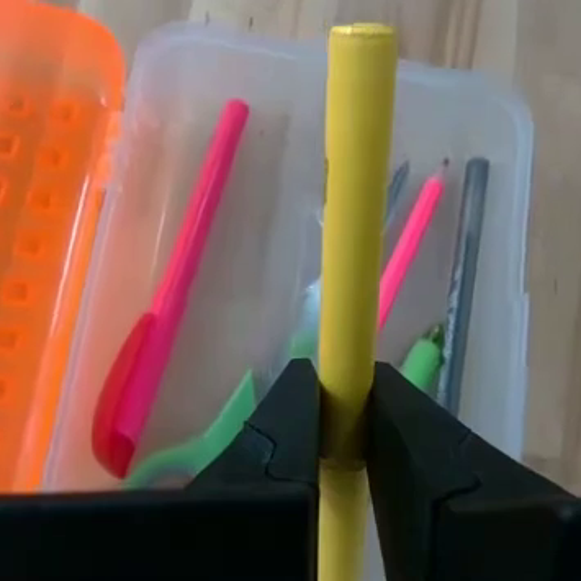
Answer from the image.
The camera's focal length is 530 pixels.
**Question:** Of the pink pen at pixel <139, 367> or the yellow pencil at pixel <360, 48>, which one would someone be wrong to call the one on the left in this photo?
(a) the pink pen (b) the yellow pencil
**Answer:** (b)

**Question:** Suppose the image is a map with north at the bottom. Is the yellow pencil at pixel <360, 48> north of the pink pen at pixel <139, 367>?
(a) no (b) yes
**Answer:** (a)

**Question:** A box must be placed so both the yellow pencil at pixel <360, 48> and the pink pen at pixel <139, 367> are to its left in the image. Which one should it sit just beside, the pink pen at pixel <139, 367> or the yellow pencil at pixel <360, 48>?
(a) the yellow pencil (b) the pink pen
**Answer:** (a)

**Question:** If the photo is rotated 90 degrees clockwise, which ends up farther left: the yellow pencil at pixel <360, 48> or the pink pen at pixel <139, 367>?
(a) the pink pen (b) the yellow pencil
**Answer:** (a)

**Question:** For a time-of-flight sensor at the lens, would the yellow pencil at pixel <360, 48> or the pink pen at pixel <139, 367> return its echo earlier? Choose the yellow pencil at pixel <360, 48> or the pink pen at pixel <139, 367>.
(a) the pink pen (b) the yellow pencil
**Answer:** (b)

